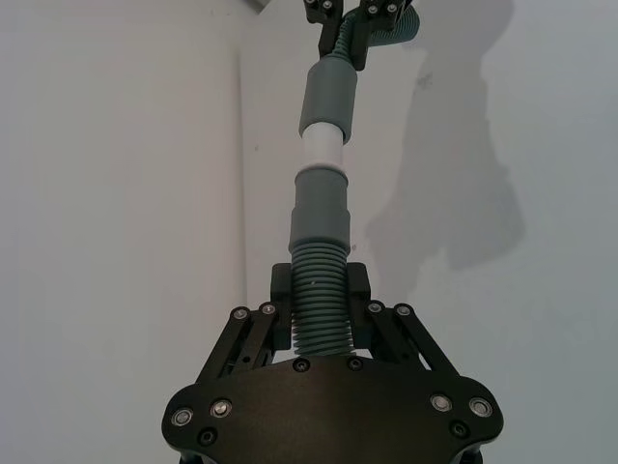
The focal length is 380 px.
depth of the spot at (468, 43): 317 millimeters.
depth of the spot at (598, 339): 220 millimeters.
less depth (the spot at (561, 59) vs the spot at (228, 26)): The spot at (561, 59).
